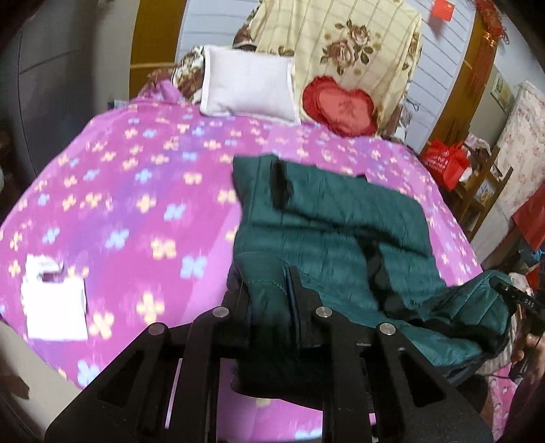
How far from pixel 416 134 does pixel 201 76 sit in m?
1.407

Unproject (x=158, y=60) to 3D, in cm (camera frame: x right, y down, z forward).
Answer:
(-66.5, -96.9, 83.5)

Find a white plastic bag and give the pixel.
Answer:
[54, 307]

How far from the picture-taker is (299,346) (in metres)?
0.064

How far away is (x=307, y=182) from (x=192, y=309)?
0.268 m

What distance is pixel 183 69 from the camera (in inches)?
28.65

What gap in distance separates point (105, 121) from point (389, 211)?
821mm

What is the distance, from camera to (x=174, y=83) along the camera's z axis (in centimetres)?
73.4

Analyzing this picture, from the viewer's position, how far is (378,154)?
855 millimetres

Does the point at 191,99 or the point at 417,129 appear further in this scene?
the point at 417,129

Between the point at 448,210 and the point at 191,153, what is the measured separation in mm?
1039

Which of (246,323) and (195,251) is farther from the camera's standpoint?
(195,251)

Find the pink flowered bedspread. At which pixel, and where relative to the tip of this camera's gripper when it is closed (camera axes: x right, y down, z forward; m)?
(129, 191), offset (-0.269, -0.096, 0.206)

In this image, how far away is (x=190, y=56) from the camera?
30.13 inches

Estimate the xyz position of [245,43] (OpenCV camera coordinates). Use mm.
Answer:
(-108, -812, 685)

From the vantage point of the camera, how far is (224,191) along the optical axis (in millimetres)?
399

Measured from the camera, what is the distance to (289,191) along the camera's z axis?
1.033 ft

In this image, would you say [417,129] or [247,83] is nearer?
[247,83]

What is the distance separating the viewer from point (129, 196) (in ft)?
1.076
